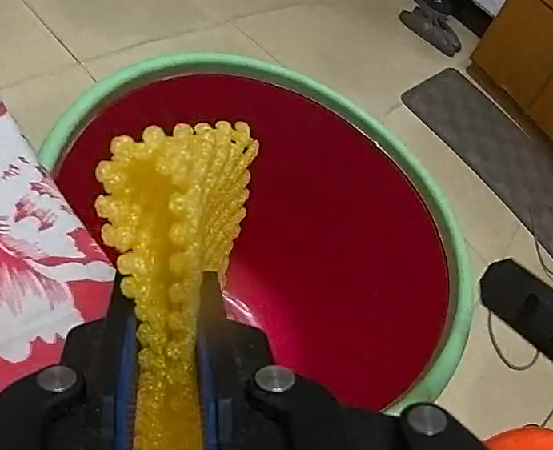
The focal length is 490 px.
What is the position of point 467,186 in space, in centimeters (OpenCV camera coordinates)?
(53.5, -8.9, 129.4)

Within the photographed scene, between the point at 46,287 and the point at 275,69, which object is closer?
the point at 46,287

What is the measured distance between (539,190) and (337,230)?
1.348m

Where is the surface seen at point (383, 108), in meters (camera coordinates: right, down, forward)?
(0.312, -0.319, 1.352)

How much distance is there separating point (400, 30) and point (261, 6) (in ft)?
1.984

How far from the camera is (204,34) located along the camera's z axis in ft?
4.097

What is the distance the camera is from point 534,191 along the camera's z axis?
4.667 feet

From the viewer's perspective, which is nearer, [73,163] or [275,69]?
[73,163]

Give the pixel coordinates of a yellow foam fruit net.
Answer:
(180, 222)

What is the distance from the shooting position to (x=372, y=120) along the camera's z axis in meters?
0.319

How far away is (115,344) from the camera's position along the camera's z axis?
88 millimetres

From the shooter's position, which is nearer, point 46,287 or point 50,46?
point 46,287

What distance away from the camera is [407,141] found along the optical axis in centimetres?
129.8

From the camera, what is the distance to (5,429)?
0.203ft

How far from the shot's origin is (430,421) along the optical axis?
0.246ft

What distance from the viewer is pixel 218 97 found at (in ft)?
1.019

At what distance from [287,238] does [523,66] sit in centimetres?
153.3

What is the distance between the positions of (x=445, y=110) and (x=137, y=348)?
60.70 inches
